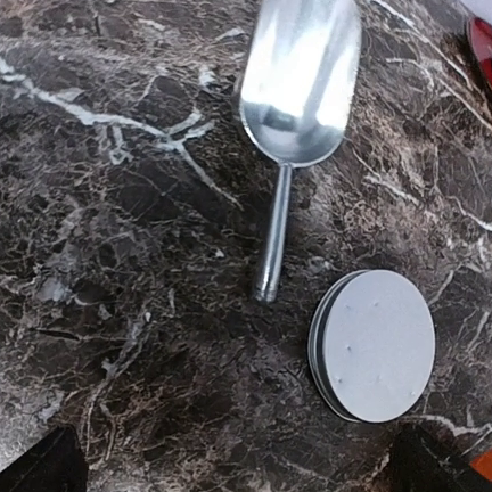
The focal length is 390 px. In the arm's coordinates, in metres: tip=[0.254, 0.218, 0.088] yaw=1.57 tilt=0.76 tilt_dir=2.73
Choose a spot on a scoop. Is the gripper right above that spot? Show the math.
Scoop: at (298, 80)
Going straight down, the gripper lands at: (179, 407)
Offset right in the picture ≈ 0.044 m
Offset up in the picture ≈ 0.147 m
Picture right, in the arm's axes = (cos(yaw), sin(yaw)) = (cos(1.57), sin(1.57)) = (0.001, 1.000)
Picture up, in the arm's axes = (-sin(yaw), cos(yaw)) = (-1.000, 0.001)
Move = offset right · picture right + offset up · picture up = 0.044 · (0.001, 1.000) + 0.147 · (-1.000, 0.001) = (-0.147, 0.044) m
Target = tip + move = (0.254, 0.218) + (-0.147, 0.044) = (0.107, 0.262) m
Distance to move = √((-0.147)² + 0.044²) = 0.153 m
Lined up (within 0.02 m)? 0.153 ≥ 0.02, so no
